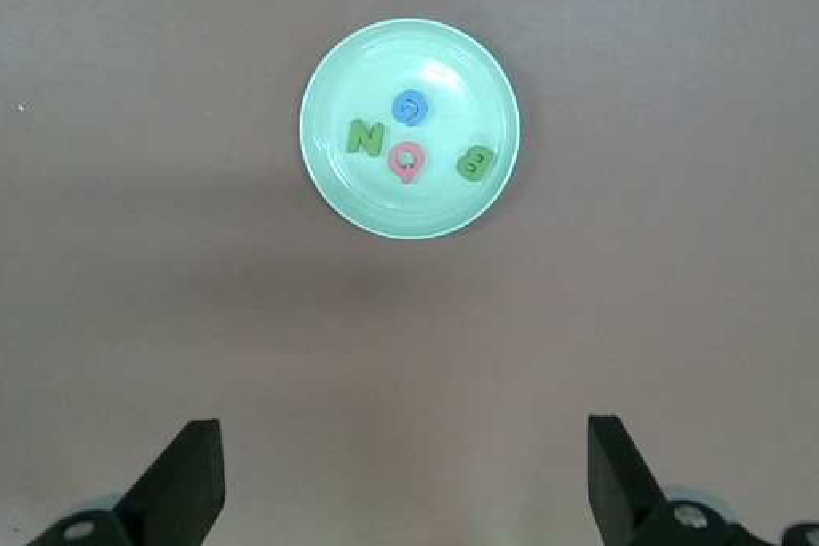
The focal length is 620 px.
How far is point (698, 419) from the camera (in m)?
0.625
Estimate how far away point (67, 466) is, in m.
0.653
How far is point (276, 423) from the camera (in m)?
0.637
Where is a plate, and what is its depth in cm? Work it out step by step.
Position in the image: (407, 112)
Endpoints: (300, 129), (519, 129)
Apparent span = 519 − 300 = 219 px
Real span ≈ 19.7 cm
Distance = focal length × real span / apparent span = 620 × 19.7 / 219 = 55.8 cm
